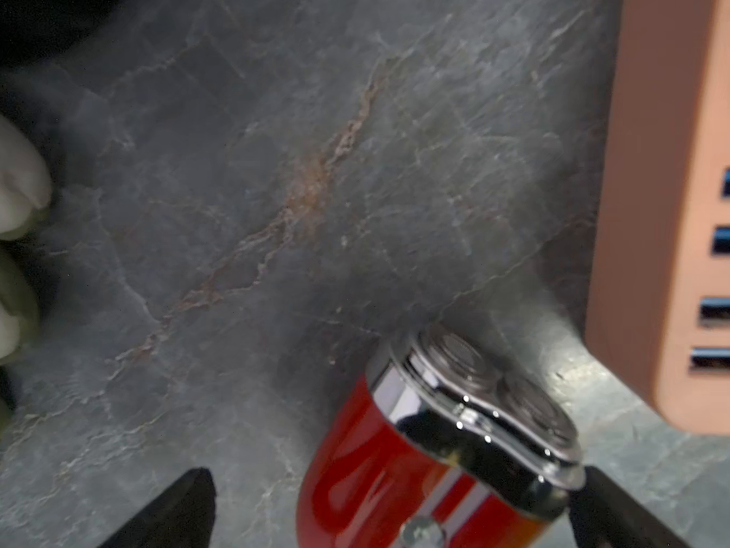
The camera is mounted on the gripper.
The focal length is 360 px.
1. What's farther from the viewpoint: the spot at <410, 398> or the spot at <372, 283>?
(1) the spot at <372, 283>
(2) the spot at <410, 398>
1
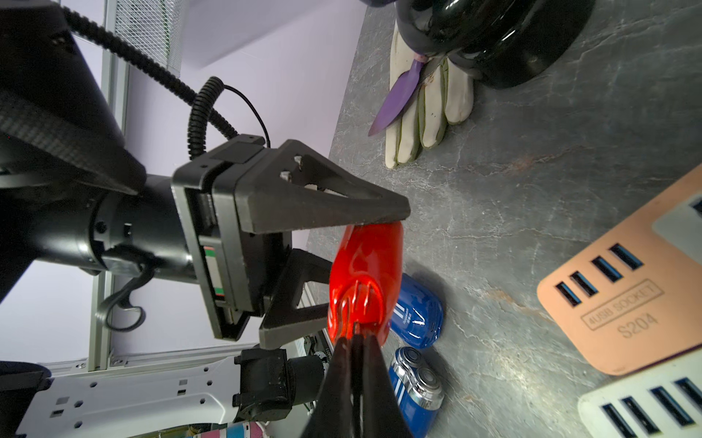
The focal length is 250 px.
2. What's farther from the viewpoint: the spot at <90, 215> or the spot at <433, 390>?
(1) the spot at <90, 215>
(2) the spot at <433, 390>
2
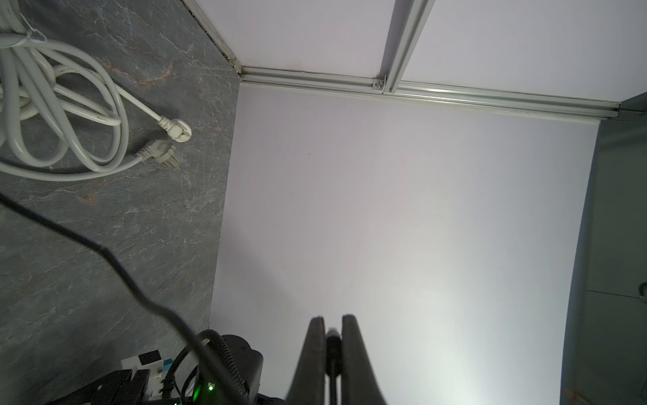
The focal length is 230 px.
3. What's farther from the viewpoint: the spot at <153, 132> or the spot at <248, 282>?
(1) the spot at <153, 132>
(2) the spot at <248, 282>
2
